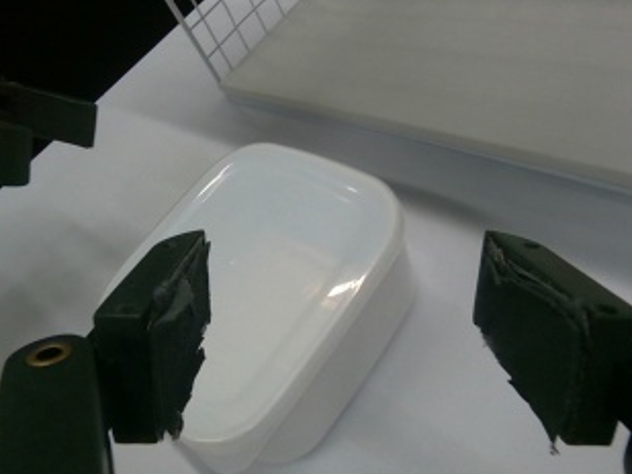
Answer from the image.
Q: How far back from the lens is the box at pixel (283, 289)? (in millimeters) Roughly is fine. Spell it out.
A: one hundred sixty-nine millimetres
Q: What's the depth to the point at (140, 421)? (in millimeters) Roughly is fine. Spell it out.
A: seventy-one millimetres
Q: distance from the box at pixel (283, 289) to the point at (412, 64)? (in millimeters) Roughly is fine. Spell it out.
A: one hundred ninety-four millimetres
